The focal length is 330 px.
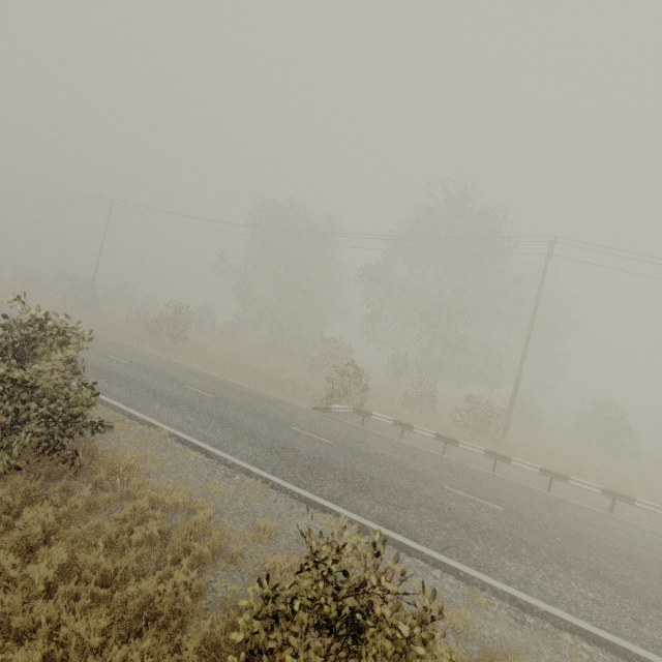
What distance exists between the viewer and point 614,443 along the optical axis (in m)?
21.2

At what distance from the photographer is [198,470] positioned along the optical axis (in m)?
8.94

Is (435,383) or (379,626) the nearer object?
(379,626)

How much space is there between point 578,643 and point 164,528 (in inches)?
309

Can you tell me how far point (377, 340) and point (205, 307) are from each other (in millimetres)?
20498

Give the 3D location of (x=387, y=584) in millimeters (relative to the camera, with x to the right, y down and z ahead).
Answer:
(565, 2546, 3318)

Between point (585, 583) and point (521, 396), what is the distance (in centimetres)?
1943

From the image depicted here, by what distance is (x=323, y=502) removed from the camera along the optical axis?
333 inches

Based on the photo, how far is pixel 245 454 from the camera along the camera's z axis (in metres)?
10.1

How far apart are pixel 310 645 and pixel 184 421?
9.74 m

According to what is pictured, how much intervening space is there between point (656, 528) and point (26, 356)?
20263mm

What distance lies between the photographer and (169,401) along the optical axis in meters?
12.9

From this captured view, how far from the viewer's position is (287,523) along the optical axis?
753 cm

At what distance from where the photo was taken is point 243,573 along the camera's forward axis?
5.89 meters

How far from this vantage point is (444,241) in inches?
949

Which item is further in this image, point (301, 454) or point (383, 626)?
point (301, 454)

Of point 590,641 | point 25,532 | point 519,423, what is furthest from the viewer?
point 519,423

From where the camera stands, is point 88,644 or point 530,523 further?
point 530,523

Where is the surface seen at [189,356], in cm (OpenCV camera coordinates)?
(-1018, 183, 2388)

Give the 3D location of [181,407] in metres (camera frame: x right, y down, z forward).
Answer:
(-5.72, 2.91, 12.66)

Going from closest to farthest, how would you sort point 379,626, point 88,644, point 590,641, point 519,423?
point 379,626, point 88,644, point 590,641, point 519,423

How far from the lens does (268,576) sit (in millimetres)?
3922
